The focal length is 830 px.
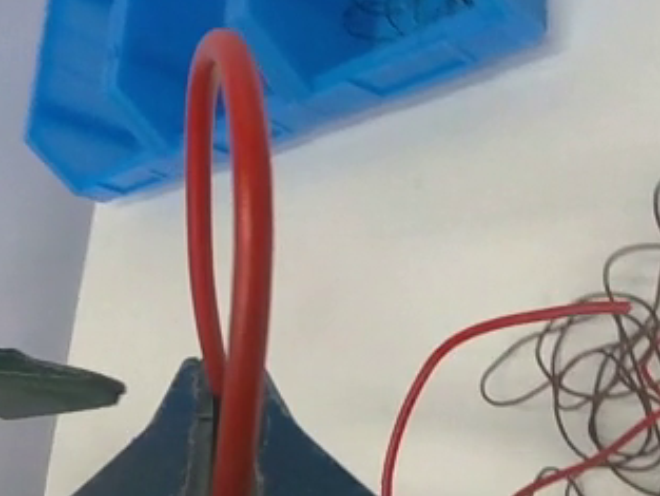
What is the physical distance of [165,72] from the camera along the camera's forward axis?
632 millimetres

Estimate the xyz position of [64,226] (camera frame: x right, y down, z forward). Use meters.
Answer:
(-0.291, -0.023, 0.873)

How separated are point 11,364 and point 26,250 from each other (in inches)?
27.02

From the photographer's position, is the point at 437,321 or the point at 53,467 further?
the point at 53,467

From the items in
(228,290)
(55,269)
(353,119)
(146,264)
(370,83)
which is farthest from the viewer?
(55,269)

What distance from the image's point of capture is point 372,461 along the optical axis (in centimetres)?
48.4

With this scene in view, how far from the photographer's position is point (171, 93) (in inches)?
24.95

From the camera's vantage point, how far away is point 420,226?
19.81 inches

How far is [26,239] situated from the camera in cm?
84.1

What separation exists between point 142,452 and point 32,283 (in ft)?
2.63

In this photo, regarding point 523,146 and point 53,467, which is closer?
point 523,146

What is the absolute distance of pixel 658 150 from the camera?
40.9 centimetres

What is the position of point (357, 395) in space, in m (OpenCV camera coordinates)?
(0.016, 0.090, 0.505)

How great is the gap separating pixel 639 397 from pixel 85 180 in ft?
1.70

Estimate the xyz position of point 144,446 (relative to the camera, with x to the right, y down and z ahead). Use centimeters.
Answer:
(-2.3, 2.4, 9.8)

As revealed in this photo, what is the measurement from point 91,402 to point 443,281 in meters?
0.30

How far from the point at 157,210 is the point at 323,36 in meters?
0.27

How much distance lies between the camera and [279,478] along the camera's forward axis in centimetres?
8.9

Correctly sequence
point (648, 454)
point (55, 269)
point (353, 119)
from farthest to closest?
point (55, 269) → point (353, 119) → point (648, 454)

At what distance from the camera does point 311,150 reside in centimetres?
59.6

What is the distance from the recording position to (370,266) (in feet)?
1.72

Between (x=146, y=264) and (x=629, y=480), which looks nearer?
(x=629, y=480)

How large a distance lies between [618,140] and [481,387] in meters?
0.14
